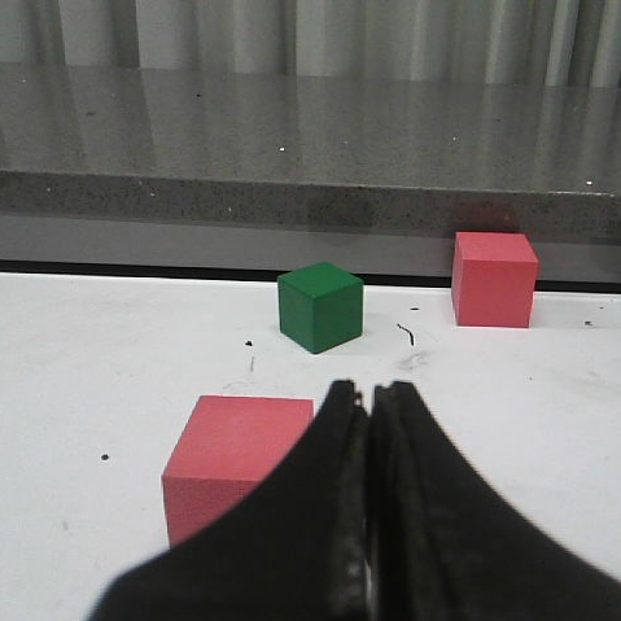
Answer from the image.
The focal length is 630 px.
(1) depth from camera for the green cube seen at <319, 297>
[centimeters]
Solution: About 46.0 centimeters from the camera.
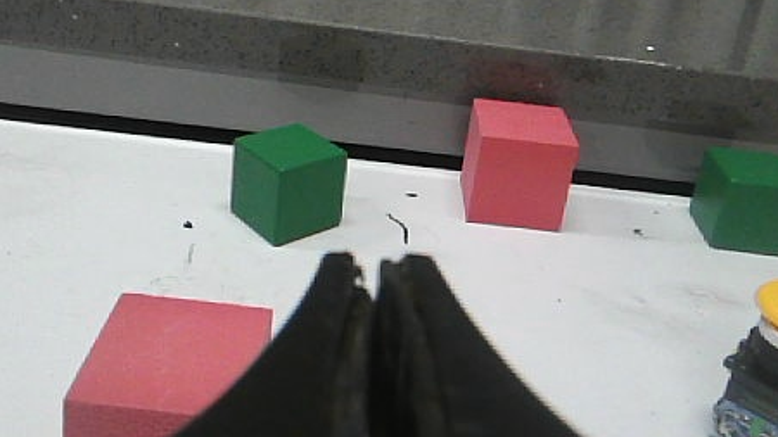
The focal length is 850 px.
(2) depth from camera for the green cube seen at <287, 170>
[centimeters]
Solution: About 46.0 centimeters from the camera.
